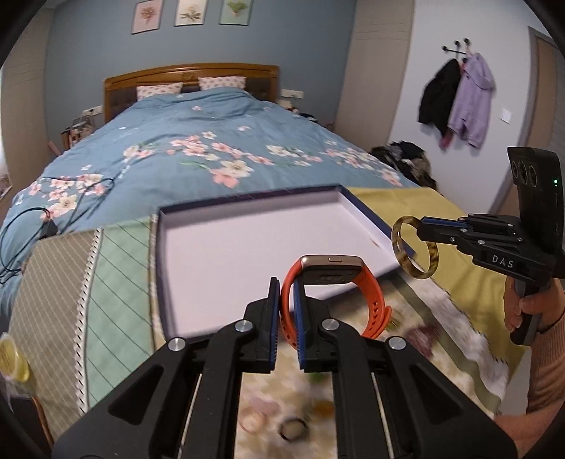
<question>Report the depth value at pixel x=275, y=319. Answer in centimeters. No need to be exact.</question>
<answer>9 cm</answer>
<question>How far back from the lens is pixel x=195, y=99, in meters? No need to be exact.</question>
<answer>1.49 m</answer>
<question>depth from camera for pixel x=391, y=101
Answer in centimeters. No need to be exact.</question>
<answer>166 cm</answer>
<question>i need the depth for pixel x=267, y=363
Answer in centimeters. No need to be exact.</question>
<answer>6 cm</answer>
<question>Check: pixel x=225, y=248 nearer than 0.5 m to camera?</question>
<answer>yes</answer>
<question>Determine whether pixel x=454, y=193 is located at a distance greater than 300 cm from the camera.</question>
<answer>no</answer>
